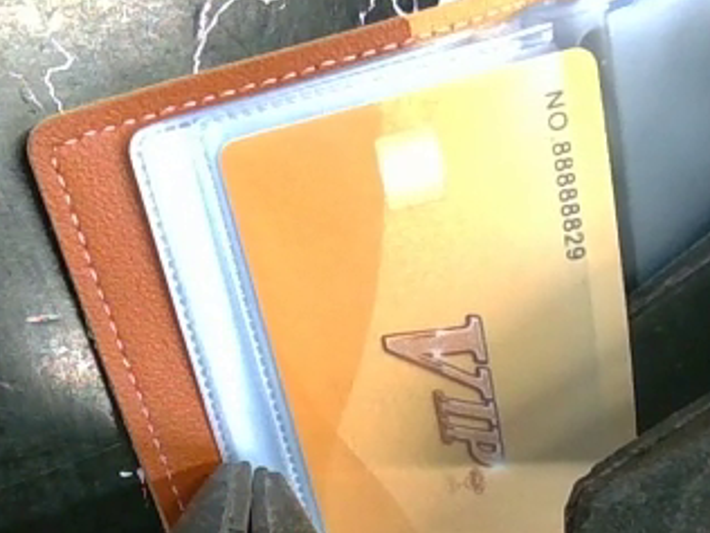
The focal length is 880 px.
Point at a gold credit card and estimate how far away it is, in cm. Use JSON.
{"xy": [428, 230], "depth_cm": 13.2}
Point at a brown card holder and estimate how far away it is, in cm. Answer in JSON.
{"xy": [79, 149], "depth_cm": 12.8}
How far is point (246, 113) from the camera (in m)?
0.128
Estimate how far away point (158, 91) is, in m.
0.129
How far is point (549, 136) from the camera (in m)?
0.127
